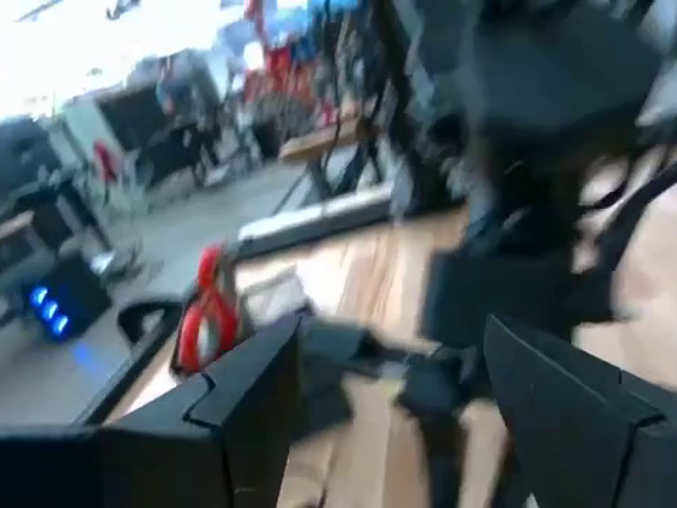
**Question:** How far does the spot at (516, 107) lie from the point of view of this shot in meters?
**Answer:** 0.15 meters

**Question:** How far would I have to move to get from the spot at (9, 130) to the spot at (409, 385) in a straight line in meters?
**Answer:** 4.49 meters

**Question:** Could you estimate how far the spot at (583, 455) is from the camera in meters?
**Answer:** 0.07 meters

**Question:** Does the gap between the lens and the spot at (9, 130) exceed 2 meters?
**Answer:** Yes

**Question:** distance from the spot at (583, 455) to the spot at (318, 195) in meters?
**Answer:** 1.73 meters

**Question:** How far is the spot at (516, 107) located from the spot at (113, 356) in meters?
**Answer:** 2.96 meters

